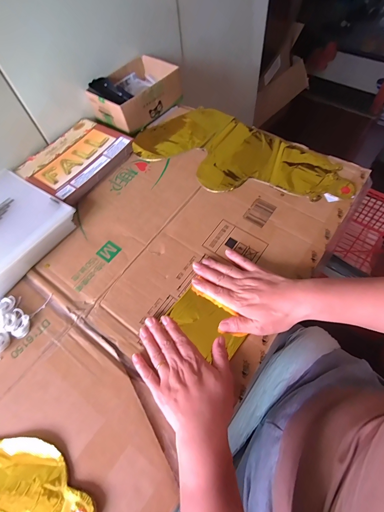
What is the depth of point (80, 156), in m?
0.545
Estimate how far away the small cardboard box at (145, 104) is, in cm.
61.0
